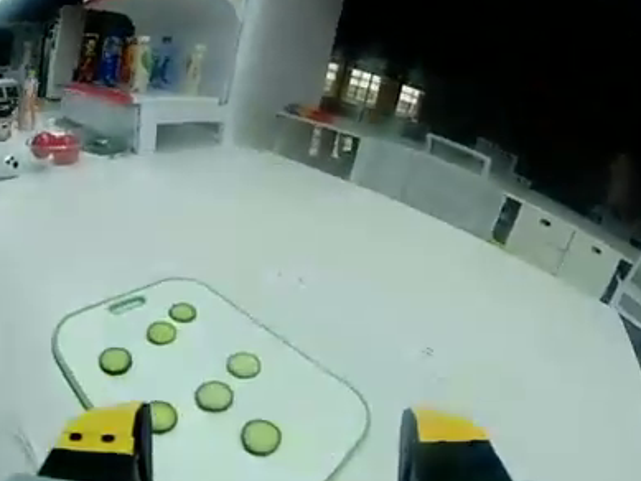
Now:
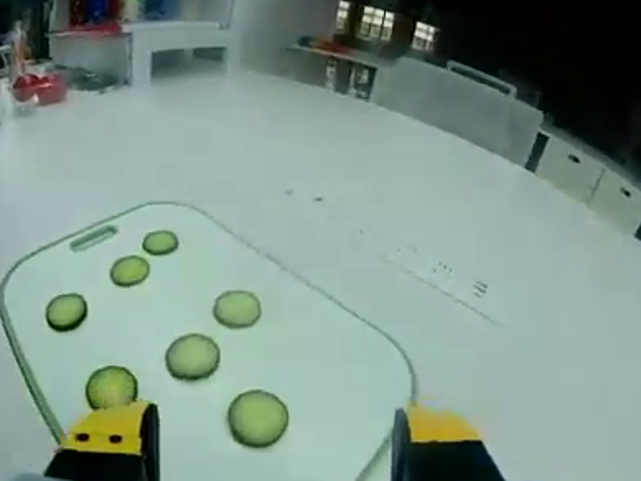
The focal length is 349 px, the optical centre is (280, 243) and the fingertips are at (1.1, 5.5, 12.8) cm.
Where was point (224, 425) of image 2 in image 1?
[238, 441]
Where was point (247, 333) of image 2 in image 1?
[252, 382]
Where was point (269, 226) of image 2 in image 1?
[264, 302]
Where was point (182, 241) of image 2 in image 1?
[199, 312]
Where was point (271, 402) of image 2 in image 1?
[270, 427]
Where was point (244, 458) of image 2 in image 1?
[252, 462]
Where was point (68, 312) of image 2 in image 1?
[117, 361]
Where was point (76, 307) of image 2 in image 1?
[123, 357]
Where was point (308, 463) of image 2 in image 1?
[295, 466]
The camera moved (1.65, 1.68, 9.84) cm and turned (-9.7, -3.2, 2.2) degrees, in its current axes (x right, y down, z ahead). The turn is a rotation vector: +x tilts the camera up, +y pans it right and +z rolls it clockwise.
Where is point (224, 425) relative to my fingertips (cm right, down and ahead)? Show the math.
Same point in image 1: (238, 441)
Lens distortion: too large to triangulate
Estimated depth ≈ 16.6 cm
Right of the camera ≈ -3.0 cm
Down from the camera ≈ 9.7 cm
From the fingertips = (right, down, depth) - fingertips = (-3.0, 9.7, 16.6) - (1.1, 5.5, 12.8) = (-4.1, 4.2, 3.8) cm
Between the fingers? no
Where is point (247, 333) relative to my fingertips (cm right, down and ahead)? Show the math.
Same point in image 1: (252, 382)
Lens distortion: small
Without the rotation = (252, 382) rotated by (9.7, 3.2, -2.2) degrees = (276, 318)
Shift in x = 276 - 247 = 29 px
Pixels from centre = 276 - 280 = -4 px
Depth = (focal length · move right - pixels from centre · move ahead) / shift = (349 · 1.65 - (-4) · 9.84) / 29 = (575.85 - (-39.36)) / 29 = 615.21 / 29 = 21.2 cm
Right of the camera = (x - centre x) · depth / focal length = (247 - 280) · 21.2 / 349 = -2.0 cm
Down from the camera = (y - centre y) · depth / focal length = (333 - 243) · 21.2 / 349 = 5.5 cm
From the fingertips = (right, down, depth) - fingertips = (-2.0, 5.5, 21.2) - (1.1, 5.5, 12.8) = (-3.1, 0.0, 8.4) cm
Between the fingers? no
